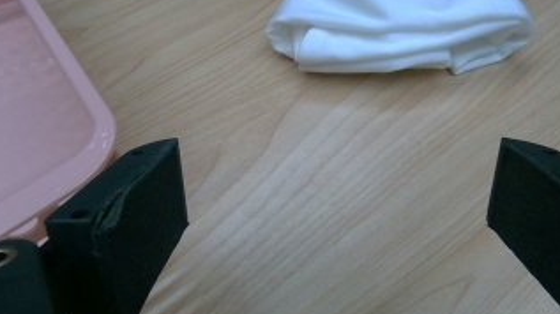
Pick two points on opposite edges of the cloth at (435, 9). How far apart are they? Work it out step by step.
Actual span: about 14.1 cm
Edge pixels: (280, 9), (525, 9)
Span in pixels = 525 - 280 = 245 px
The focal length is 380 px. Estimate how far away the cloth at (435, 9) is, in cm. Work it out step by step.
Distance = focal length * actual span / span in pixels = 380 * 14.1 / 245 = 21.9 cm
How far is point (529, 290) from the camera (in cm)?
16.0
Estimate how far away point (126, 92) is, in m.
0.24
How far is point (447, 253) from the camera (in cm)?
17.0
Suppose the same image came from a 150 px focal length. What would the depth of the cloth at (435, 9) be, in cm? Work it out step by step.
Distance = focal length * actual span / span in pixels = 150 * 14.1 / 245 = 8.6 cm
